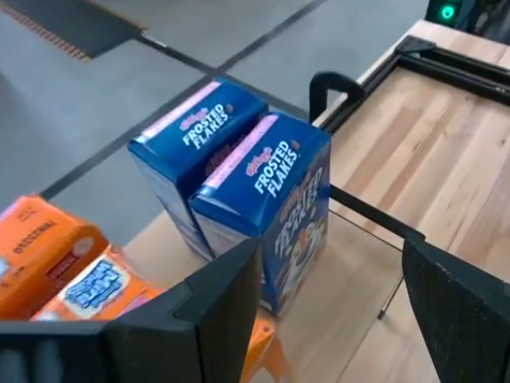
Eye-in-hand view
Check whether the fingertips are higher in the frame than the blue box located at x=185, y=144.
no

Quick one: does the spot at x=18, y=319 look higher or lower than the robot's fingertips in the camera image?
lower

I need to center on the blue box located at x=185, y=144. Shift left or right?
left

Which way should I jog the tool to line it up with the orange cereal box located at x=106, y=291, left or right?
left

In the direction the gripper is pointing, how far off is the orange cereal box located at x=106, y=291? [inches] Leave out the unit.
0.6

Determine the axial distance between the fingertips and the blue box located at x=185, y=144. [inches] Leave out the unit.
3.2

